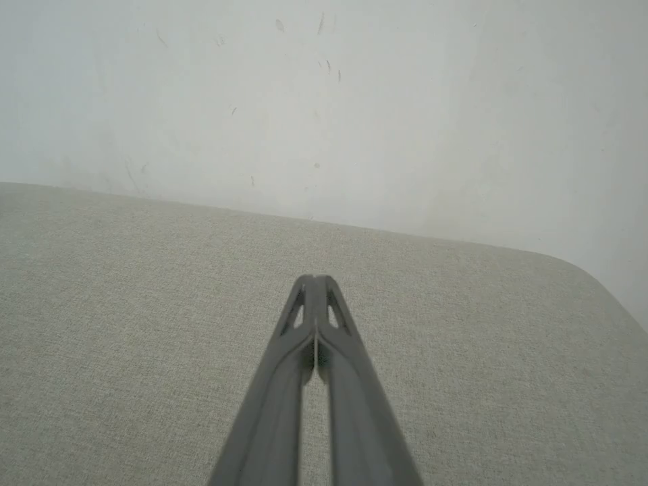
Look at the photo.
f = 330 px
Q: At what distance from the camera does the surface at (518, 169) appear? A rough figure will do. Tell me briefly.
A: The surface at (518, 169) sits about 22 inches away.
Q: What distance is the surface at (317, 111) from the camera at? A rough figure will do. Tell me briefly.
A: It's about 22 inches away.
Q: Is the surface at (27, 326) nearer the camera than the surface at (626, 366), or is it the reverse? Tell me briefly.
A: The surface at (27, 326) is nearer the lens.
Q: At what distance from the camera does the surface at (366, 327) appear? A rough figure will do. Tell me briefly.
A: Approximately 12 inches.
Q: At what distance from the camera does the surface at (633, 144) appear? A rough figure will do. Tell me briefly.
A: Around 21 inches.
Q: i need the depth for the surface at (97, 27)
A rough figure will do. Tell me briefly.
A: Looks like 21 inches.
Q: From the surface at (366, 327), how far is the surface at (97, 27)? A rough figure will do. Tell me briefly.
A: About 26 inches.
